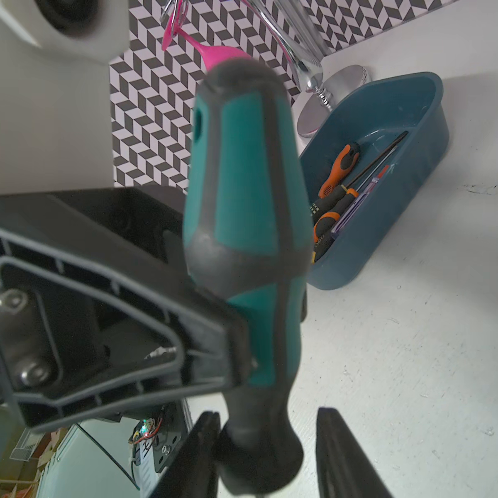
Along the approach direction, how far is the teal storage box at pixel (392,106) past the fingertips (centimetres)? Digits only.

32.1

Project the fingertip-to-screwdriver at pixel (345,161) vector onto the approach axis: how long is it (centimetres)? Digits only.

32.1

How much lateral travel brings the tool tip in line with the teal storage box (centimetres)? Digits only. Count left as positive.

-16.8

What's the vertical misalignment between the gripper heading and the screwdriver at pixel (345,161), seen in the wrist cam (centimetres)? Digits only. Count down as positive.

-3.1

does the tool need to go right to center on the screwdriver at pixel (345,161)

yes

